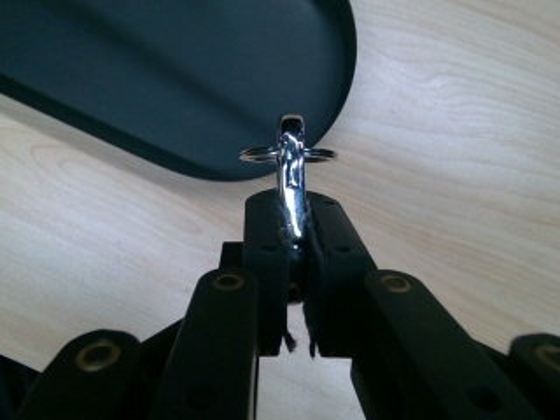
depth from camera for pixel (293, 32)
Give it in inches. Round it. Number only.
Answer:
10
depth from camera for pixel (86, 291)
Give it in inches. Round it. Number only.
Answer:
10
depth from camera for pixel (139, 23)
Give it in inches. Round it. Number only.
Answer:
10
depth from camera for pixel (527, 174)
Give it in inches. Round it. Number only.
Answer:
10
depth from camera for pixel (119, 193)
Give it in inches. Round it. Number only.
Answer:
10
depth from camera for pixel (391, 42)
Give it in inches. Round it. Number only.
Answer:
10
